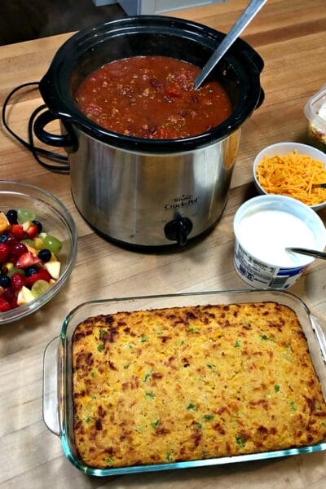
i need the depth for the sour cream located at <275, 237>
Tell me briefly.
Depth: 44.4 inches.

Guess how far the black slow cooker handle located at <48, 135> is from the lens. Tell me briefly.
Roughly 42.1 inches.

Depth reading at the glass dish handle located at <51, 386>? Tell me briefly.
40.2 inches from the camera.

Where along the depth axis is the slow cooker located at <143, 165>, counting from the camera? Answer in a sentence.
Its depth is about 40.5 inches.

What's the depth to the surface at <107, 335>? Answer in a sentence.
The depth is 40.2 inches.

